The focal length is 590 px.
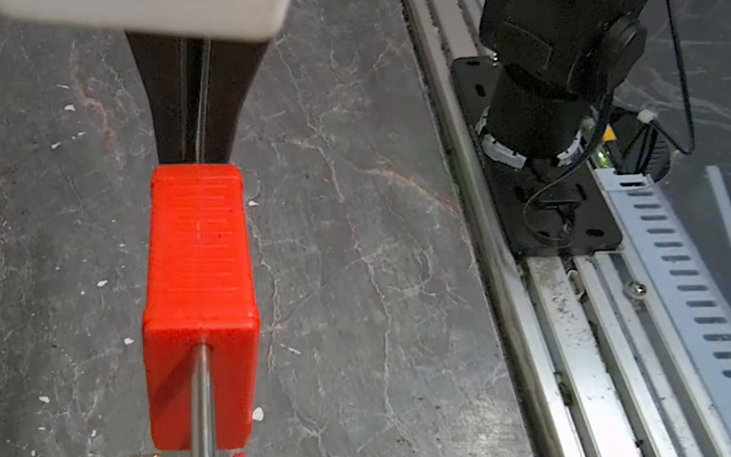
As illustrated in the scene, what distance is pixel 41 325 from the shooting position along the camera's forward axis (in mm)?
361

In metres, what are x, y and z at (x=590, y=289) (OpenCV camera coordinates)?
(0.135, 0.036, 0.433)

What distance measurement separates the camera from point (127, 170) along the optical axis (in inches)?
17.89

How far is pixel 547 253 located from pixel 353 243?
12.7 centimetres

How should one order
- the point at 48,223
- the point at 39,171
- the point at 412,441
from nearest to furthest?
1. the point at 412,441
2. the point at 48,223
3. the point at 39,171

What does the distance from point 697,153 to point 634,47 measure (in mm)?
142

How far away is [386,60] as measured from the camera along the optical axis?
1.868 feet

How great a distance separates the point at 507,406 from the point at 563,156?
0.188m

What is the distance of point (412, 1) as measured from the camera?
0.633m

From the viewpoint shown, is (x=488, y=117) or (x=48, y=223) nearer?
(x=48, y=223)

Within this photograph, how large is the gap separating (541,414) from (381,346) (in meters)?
0.093

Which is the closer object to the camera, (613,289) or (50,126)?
(613,289)

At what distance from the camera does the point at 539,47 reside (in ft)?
1.310

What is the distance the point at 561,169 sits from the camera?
0.481 metres

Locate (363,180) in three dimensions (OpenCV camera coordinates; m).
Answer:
(-0.007, -0.035, 0.474)

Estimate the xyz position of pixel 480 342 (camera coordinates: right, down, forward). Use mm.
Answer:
(65, 65, 399)

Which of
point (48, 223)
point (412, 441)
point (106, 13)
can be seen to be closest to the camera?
point (106, 13)

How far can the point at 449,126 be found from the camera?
0.521 meters

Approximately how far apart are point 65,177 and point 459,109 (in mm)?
332

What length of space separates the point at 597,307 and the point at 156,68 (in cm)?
36.1

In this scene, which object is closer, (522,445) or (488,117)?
(522,445)

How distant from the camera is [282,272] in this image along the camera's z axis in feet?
1.354

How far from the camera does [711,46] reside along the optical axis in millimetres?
603
